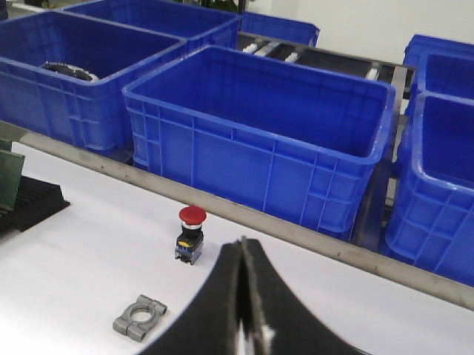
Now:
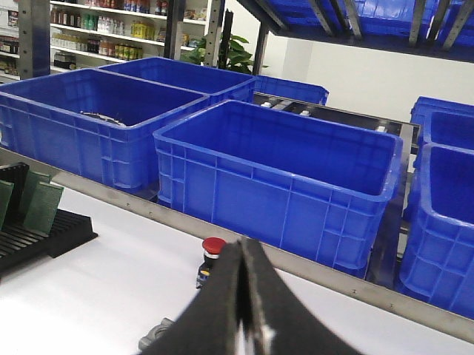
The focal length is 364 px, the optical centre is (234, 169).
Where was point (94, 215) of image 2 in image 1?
[65, 181]
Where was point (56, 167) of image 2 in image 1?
[22, 127]
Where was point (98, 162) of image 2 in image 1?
[67, 122]
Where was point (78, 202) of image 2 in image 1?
[49, 166]
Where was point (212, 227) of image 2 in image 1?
[192, 191]
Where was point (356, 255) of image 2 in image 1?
[341, 218]
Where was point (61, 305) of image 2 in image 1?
[30, 285]
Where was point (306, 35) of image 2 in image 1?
out of view
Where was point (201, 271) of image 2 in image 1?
[179, 241]
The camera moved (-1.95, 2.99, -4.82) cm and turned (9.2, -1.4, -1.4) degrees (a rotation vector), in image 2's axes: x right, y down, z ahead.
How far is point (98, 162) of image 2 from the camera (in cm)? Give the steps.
Same point in image 1: (67, 122)
Lens distortion: small
Without the rotation = (67, 122) rotated by (-9.2, 1.4, 1.4) degrees = (79, 177)
Parallax in x = 79 - 98 = -19 px
Pixels from centre = 79 - 234 = -155 px
Depth = (focal length × move right - pixels from centre × move ahead) / parallax = (364 × (-1.95) - (-155) × (-4.82)) / (-19) = (-709.8 - 747.1) / (-19) = -1456.9 / (-19) = 76.7 cm
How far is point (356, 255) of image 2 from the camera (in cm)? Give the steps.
Same point in image 1: (341, 218)
Lens distortion: small
Without the rotation = (341, 218) rotated by (-9.2, 1.4, 1.4) degrees = (353, 283)
Parallax in y = 283 - 255 = 28 px
Pixels from centre = 283 - 169 = 114 px
Depth = (focal length × move down - pixels from centre × move ahead) / parallax = (364 × 2.99 - 114 × (-4.82)) / 28 = (1088.36 - (-549.48)) / 28 = 1637.84 / 28 = 58.5 cm
